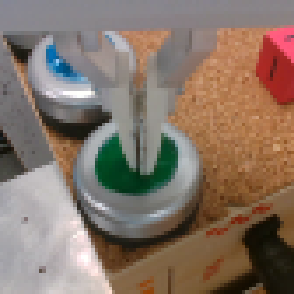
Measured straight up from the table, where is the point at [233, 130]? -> 0.0 centimetres.
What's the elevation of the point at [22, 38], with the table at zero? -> 2.2 centimetres.
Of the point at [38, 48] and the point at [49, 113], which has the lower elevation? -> The point at [49, 113].
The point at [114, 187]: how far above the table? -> 3.7 centimetres.
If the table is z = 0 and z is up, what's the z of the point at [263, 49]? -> 2.4 centimetres.
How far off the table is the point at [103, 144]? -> 3.5 centimetres.
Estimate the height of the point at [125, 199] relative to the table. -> 3.6 centimetres.
